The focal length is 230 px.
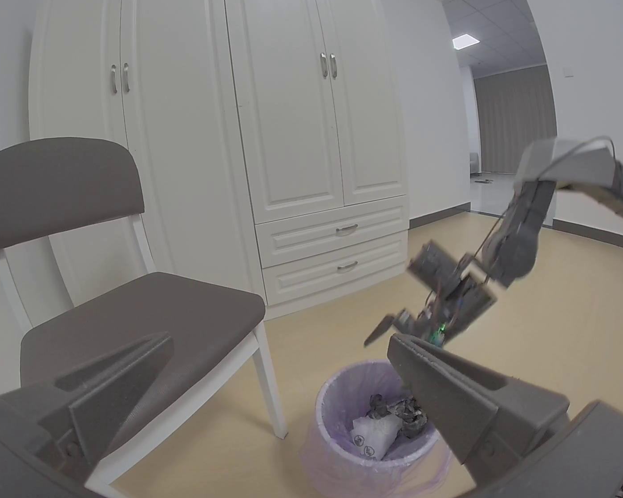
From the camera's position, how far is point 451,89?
1.855 metres

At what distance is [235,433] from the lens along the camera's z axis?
517 mm

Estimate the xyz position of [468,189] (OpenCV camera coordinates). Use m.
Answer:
(1.785, -0.624, 2.316)

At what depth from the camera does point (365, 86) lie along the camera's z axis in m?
0.874

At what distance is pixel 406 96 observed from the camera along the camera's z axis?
1636mm

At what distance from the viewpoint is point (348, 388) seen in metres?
0.445

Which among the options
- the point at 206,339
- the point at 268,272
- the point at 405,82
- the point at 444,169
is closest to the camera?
the point at 206,339

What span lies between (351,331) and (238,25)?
125.9 centimetres

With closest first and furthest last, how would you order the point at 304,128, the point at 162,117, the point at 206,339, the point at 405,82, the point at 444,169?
1. the point at 206,339
2. the point at 162,117
3. the point at 304,128
4. the point at 405,82
5. the point at 444,169

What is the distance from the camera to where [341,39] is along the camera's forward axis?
0.763 m

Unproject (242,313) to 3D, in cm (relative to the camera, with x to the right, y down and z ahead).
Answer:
(-10.4, 10.1, 34.1)

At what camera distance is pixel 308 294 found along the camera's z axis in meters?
1.060

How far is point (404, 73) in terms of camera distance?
1570 millimetres

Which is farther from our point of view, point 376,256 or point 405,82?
point 405,82

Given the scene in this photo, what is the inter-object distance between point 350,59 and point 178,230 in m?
1.008

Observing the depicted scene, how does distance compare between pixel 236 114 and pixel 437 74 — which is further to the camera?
pixel 437 74

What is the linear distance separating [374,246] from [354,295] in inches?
10.33

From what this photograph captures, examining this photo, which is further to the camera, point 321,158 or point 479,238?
point 479,238

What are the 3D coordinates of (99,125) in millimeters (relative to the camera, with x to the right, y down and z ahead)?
(-695, -401, 497)

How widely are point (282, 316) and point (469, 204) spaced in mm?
2504

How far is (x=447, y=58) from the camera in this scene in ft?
5.730

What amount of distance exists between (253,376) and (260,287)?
354mm

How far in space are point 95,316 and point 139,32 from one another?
91.1cm
